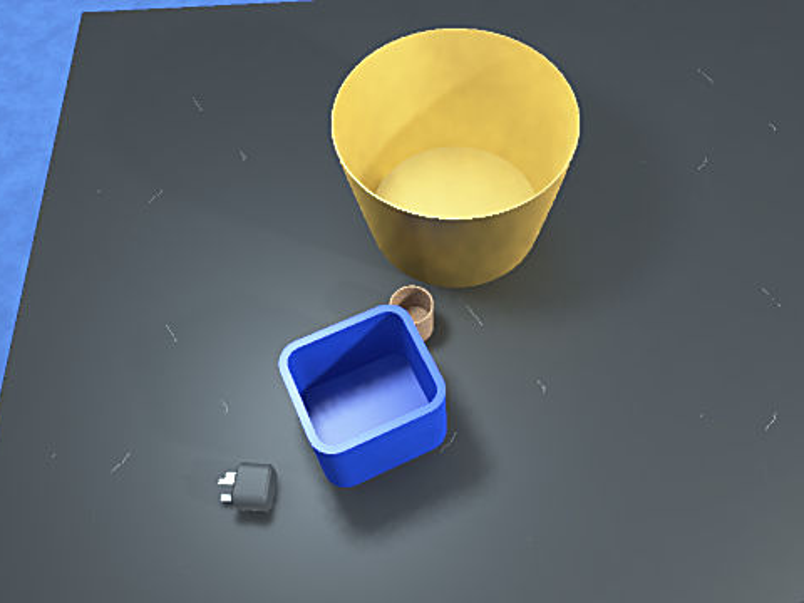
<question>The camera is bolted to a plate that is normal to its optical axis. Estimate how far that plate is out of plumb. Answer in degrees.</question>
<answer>61 degrees</answer>
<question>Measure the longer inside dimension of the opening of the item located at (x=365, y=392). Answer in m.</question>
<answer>0.120 metres</answer>
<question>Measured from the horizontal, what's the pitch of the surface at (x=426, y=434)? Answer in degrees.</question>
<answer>90 degrees</answer>
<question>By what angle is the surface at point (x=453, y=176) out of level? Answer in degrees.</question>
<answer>0 degrees</answer>
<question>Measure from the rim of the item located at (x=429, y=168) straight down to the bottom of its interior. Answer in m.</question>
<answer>0.169 metres</answer>
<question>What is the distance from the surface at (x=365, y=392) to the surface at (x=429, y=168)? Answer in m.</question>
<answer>0.308 metres</answer>
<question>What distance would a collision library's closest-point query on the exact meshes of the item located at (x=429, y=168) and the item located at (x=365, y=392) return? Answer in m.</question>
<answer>0.073 metres</answer>
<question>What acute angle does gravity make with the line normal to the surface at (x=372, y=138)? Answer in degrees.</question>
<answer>81 degrees</answer>
